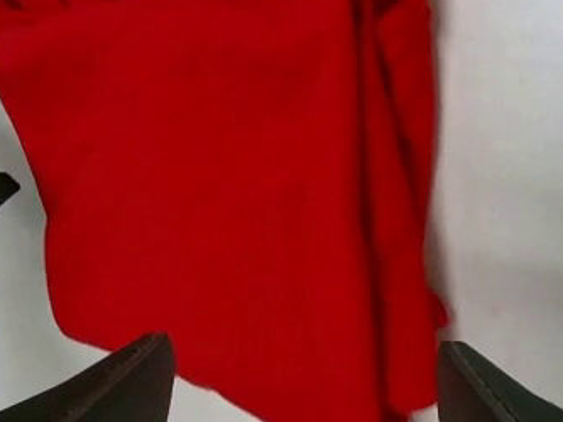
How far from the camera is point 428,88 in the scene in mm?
222

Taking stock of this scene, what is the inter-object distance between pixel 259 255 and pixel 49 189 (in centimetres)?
17.2

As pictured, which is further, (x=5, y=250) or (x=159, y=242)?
(x=5, y=250)

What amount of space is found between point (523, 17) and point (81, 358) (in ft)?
1.339

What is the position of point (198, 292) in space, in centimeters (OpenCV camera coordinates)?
(-4.1, 4.2, 33.4)

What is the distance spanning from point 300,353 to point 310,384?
0.049 feet

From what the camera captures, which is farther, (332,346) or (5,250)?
(5,250)

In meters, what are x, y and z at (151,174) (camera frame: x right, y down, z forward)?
(-0.062, -0.017, 0.328)

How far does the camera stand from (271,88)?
252 millimetres

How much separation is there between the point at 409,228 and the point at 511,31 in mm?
74

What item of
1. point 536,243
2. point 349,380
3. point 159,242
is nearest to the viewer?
point 536,243

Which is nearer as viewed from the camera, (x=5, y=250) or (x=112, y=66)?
(x=112, y=66)

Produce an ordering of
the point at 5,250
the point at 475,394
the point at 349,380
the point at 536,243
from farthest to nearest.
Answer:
the point at 5,250, the point at 349,380, the point at 536,243, the point at 475,394

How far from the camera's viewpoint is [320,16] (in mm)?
222

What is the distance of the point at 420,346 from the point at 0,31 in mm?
276

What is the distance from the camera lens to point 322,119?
23.8 cm

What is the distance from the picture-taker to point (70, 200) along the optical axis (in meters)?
0.391

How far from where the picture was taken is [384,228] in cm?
24.2

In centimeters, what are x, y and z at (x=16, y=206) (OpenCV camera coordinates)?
(-18.7, -0.2, 48.4)

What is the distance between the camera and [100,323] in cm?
41.6

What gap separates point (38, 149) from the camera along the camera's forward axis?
0.397m

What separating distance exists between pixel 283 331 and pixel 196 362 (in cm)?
7.5

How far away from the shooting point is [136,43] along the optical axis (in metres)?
0.297
